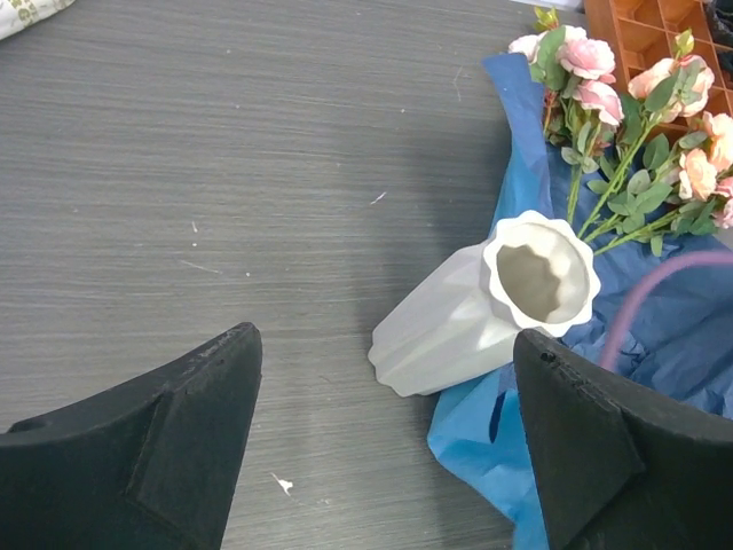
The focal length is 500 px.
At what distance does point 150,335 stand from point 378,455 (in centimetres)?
22.4

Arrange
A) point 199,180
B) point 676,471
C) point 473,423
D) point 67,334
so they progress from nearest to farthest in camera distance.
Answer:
point 676,471
point 473,423
point 67,334
point 199,180

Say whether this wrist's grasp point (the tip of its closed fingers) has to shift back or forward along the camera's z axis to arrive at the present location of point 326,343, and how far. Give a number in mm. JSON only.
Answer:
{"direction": "forward", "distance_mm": 315}

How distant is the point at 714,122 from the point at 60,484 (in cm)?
70.0

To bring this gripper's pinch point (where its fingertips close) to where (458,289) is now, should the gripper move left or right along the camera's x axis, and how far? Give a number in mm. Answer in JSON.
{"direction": "right", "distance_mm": 48}

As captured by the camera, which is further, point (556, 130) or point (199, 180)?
point (556, 130)

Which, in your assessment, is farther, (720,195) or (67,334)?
(720,195)

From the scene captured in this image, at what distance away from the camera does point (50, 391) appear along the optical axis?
401mm

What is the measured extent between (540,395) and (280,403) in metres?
0.35

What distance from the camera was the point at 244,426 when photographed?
0.14 m

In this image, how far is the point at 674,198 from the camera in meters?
0.58

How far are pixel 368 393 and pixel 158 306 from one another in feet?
0.66

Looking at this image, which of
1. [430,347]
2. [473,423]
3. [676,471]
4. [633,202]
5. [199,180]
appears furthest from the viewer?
[633,202]

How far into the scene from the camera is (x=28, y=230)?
43.8 cm

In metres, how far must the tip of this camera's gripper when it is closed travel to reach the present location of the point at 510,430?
0.28

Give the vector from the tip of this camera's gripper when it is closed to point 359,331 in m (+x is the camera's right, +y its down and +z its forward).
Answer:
(-0.012, 0.035, 0.325)

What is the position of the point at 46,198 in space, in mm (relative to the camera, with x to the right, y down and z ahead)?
(-282, -67, 450)

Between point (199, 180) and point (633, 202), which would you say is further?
point (633, 202)

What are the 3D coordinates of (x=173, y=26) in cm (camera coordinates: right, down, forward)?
(-20.7, -26.7, 54.2)

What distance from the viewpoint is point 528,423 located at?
12.9 centimetres

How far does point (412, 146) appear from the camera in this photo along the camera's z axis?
563 millimetres

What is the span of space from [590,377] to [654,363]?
0.46 meters

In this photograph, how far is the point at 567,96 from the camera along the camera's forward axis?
582 mm

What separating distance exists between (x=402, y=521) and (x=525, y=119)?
0.35m

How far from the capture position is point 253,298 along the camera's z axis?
0.46 meters

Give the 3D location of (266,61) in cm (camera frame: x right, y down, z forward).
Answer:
(-11.1, -23.7, 55.6)

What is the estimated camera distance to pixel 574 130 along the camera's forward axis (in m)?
0.57
